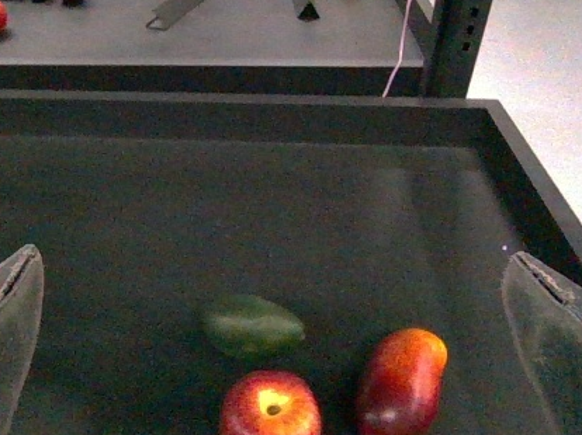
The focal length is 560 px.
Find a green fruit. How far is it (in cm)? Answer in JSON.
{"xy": [253, 327], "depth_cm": 51.8}
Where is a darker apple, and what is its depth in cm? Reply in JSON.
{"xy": [402, 385], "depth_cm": 46.1}
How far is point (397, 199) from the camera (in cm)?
73.7
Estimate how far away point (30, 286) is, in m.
0.09
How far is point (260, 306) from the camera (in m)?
0.54
